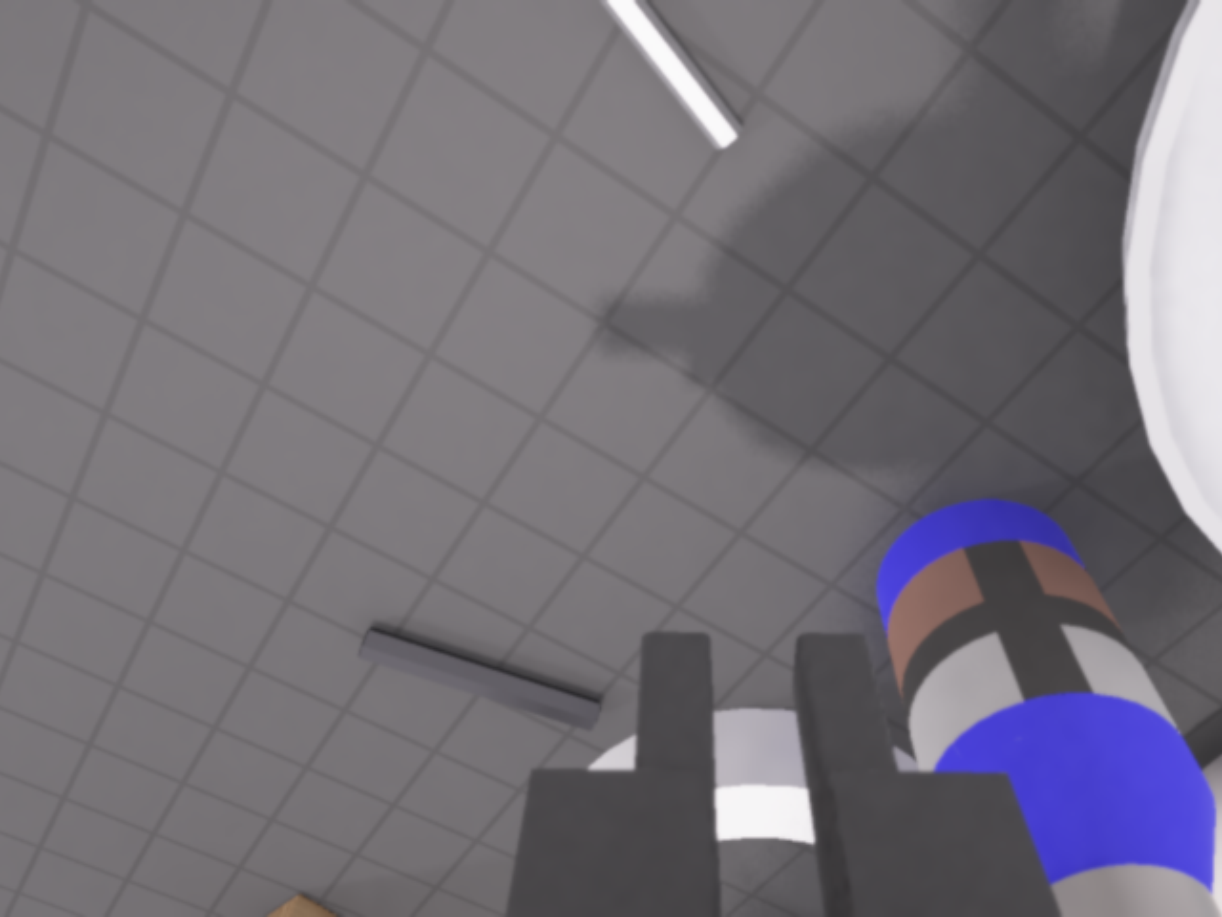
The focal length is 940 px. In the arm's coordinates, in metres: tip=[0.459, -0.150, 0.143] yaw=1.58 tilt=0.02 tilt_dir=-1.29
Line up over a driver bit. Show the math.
Driver bit: pixel (480, 679)
Going straight down, the gripper lands at: (736, 408)
Error right in the image ≈ -0.059 m
Error up in the image ≈ -0.070 m
Image right, in the arm's axes = (cos(yaw), sin(yaw)) = (cos(1.58), sin(1.58)) = (-0.009, 1.000)
Image up, in the arm's axes = (-sin(yaw), cos(yaw)) = (-1.000, -0.009)
Move = error right × image right + error up × image up = -0.059 × (-0.009, 1.000) + (-0.070) × (-1.000, -0.009) = (0.071, -0.058) m
Target = tip + move = (0.459, -0.150) + (0.071, -0.058) = (0.530, -0.208) m
Length of the move = √(0.071² + (-0.058)²) = 0.092 m
Lined up already (within 0.02 m)? 0.092 ≥ 0.02, so no
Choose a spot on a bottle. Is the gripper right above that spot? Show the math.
Bottle: pixel (1047, 707)
Going straight down, the gripper lands at: (736, 408)
Error right in the image ≈ 0.049 m
Error up in the image ≈ -0.022 m
Image right, in the arm's axes = (cos(yaw), sin(yaw)) = (cos(1.58), sin(1.58)) = (-0.009, 1.000)
Image up, in the arm's axes = (-sin(yaw), cos(yaw)) = (-1.000, -0.009)
Move = error right × image right + error up × image up = 0.049 × (-0.009, 1.000) + (-0.022) × (-1.000, -0.009) = (0.022, 0.049) m
Target = tip + move = (0.459, -0.150) + (0.022, 0.049) = (0.481, -0.101) m
Length of the move = √(0.022² + 0.049²) = 0.054 m
Lined up (within 0.02 m)? 0.054 ≥ 0.02, so no
